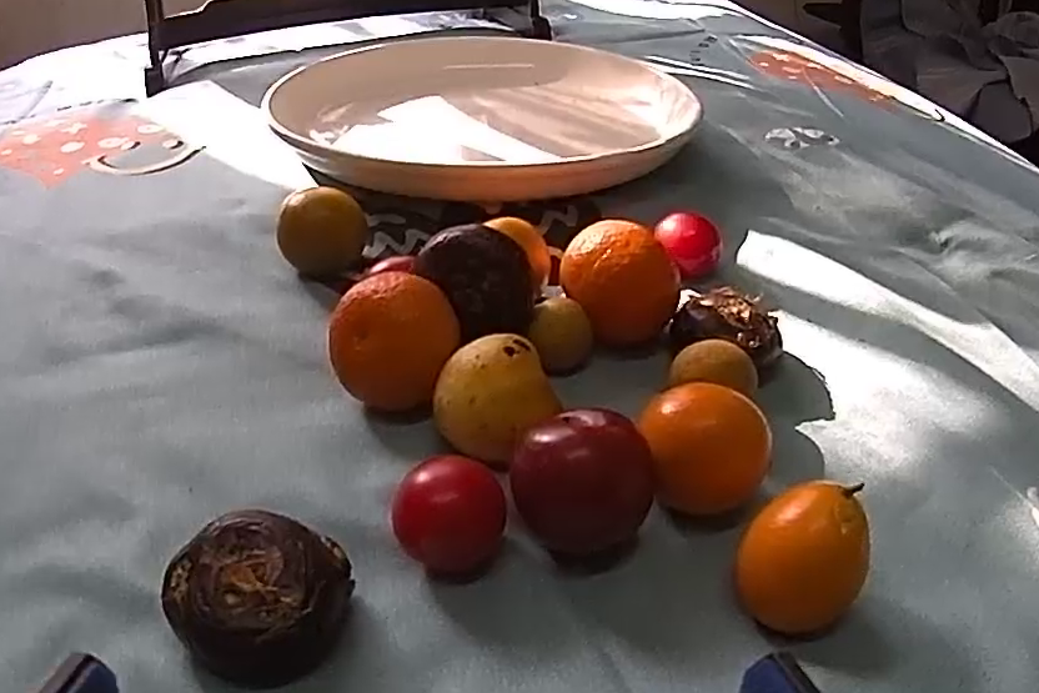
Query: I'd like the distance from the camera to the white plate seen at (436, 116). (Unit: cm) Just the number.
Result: 45.2
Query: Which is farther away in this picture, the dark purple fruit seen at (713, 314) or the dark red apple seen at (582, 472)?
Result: dark purple fruit
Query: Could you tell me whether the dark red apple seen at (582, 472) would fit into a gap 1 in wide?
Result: no
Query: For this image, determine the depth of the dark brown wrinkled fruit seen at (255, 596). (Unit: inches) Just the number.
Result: 6.9
